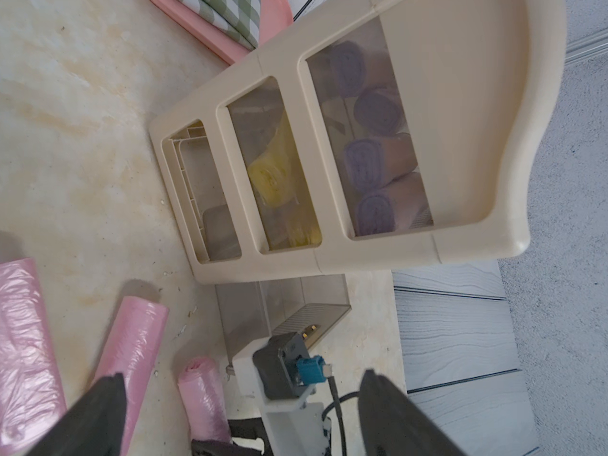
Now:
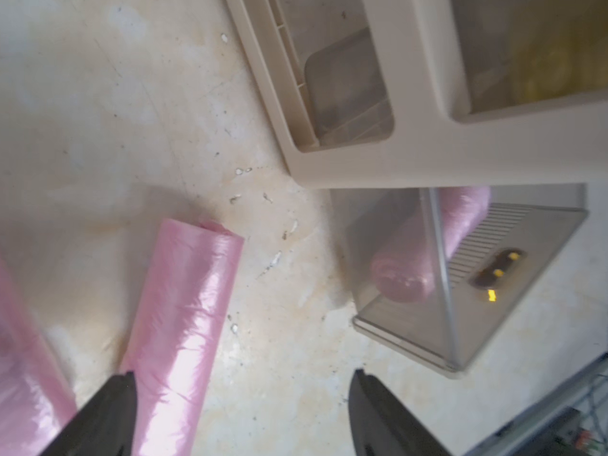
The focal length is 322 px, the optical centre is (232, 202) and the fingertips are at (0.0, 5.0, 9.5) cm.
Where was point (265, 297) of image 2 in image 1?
[176, 353]
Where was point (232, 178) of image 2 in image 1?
[161, 277]
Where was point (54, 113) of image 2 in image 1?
[73, 235]
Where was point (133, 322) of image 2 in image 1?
[97, 362]
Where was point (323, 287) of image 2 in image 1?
[212, 350]
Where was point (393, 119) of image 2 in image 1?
[241, 250]
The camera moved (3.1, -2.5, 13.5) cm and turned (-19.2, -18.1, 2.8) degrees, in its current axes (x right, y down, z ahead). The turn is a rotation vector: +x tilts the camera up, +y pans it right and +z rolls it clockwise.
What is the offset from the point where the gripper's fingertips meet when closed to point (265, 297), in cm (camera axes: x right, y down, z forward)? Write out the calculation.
Same point in image 1: (176, 353)
Lens distortion: small, but non-square pixels can throw off triangulation
Depth ≈ 18.1 cm
Right of the camera ≈ 1.8 cm
Down from the camera ≈ 5.0 cm
From the fingertips = (right, down, depth) - fingertips = (1.8, 5.0, 18.1) - (0.0, 5.0, 9.5) = (1.8, 0.0, 8.6) cm
Between the fingers? no
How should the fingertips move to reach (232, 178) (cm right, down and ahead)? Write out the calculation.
Same point in image 1: (161, 277)
Lens distortion: small
Without the rotation = (161, 277) rotated by (19.2, 18.1, -2.8) degrees = (266, 167)
Disparity in x = 266 - 232 = 34 px
Pixels from centre = 266 - 232 = 34 px
Depth = (focal length * move right - pixels from centre * move ahead) / disparity = (322 * 3.1 - 34 * 13.5) / 34 = (998.2 - 459) / 34 = 539.2 / 34 = 15.9 cm
Right of the camera = (x - centre x) * depth / focal length = (232 - 232) * 15.9 / 322 = 0.0 cm
Down from the camera = (y - centre y) * depth / focal length = (178 - 202) * 15.9 / 322 = -1.2 cm
From the fingertips = (right, down, depth) - fingertips = (0.0, -1.2, 15.9) - (0.0, 5.0, 9.5) = (0.0, -6.2, 6.4) cm
Between the fingers? no
